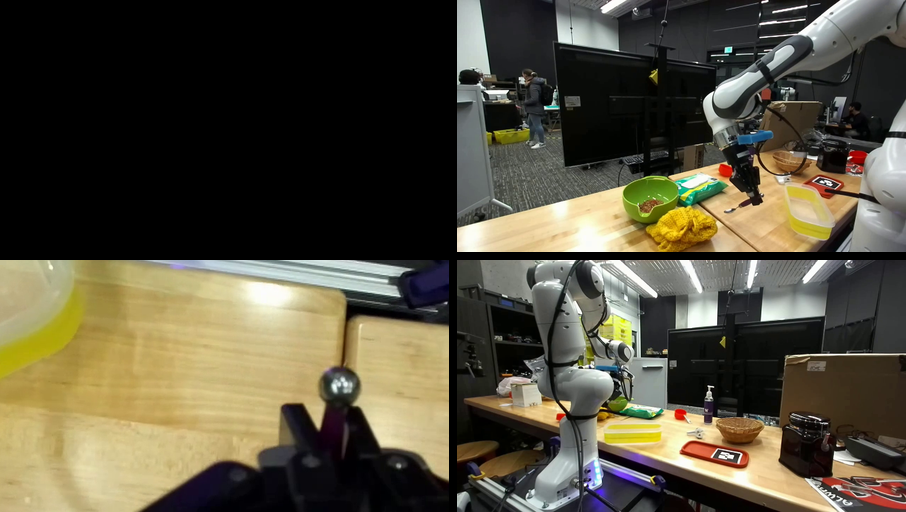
Verify: the spoon seen at (335,424) has smaller depth from the camera than the spot at (384,289).

Yes.

how far between the spot at (132,421) and the spoon seen at (335,424)
Tell me briefly.

~5.7 inches

Relative to the camera, is the spot at (232,262) farther off than the spot at (132,421)?

Yes.

What depth does the camera see the spot at (178,393) at? Tell me briefly.

About 11.2 inches.

Estimate how far from the lens the spot at (56,294) is. Tell me briefly.

It's 9.1 inches away.

In the actual world, the spot at (178,393) is how far from the spot at (107,399)? Tell me briefly.

Straight line: 1.5 inches.

What's the depth to the spot at (143,276)? Tell me briefly.

11.9 inches or so.

Using depth, how far is the spot at (56,294) from the spot at (232,262)? Tell me briefly.

The distance is about 6.6 inches.

